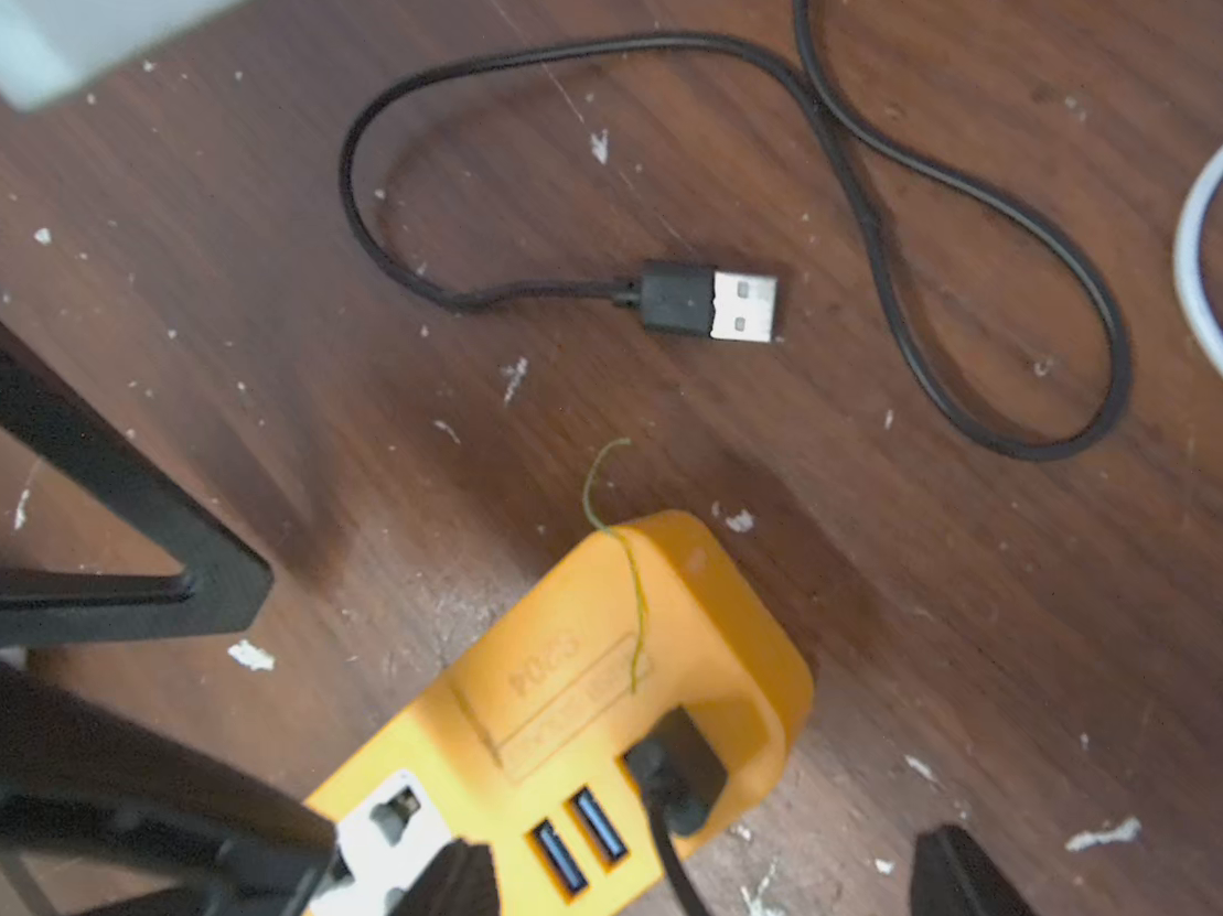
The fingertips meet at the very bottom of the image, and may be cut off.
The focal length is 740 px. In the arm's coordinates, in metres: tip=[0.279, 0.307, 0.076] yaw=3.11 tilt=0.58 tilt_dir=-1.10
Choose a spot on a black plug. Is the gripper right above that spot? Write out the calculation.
Black plug: pixel (675, 772)
Where the gripper would land: (713, 808)
Offset right in the picture ≈ -0.005 m
Offset up in the picture ≈ 0.005 m
Picture right, in the arm's axes = (cos(yaw), sin(yaw)) = (cos(3.11), sin(3.11)) = (-1.000, 0.032)
Picture up, in the arm's axes = (-sin(yaw), cos(yaw)) = (-0.032, -1.000)
Move = offset right × picture right + offset up × picture up = -0.005 × (-1.000, 0.032) + 0.005 × (-0.032, -1.000) = (0.005, -0.005) m
Goal = tip + move = (0.279, 0.307) + (0.005, -0.005) = (0.284, 0.302) m
Length of the move = √(0.005² + (-0.005)²) = 0.007 m
Lined up (within 0.02 m)? 0.007 < 0.02, so yes
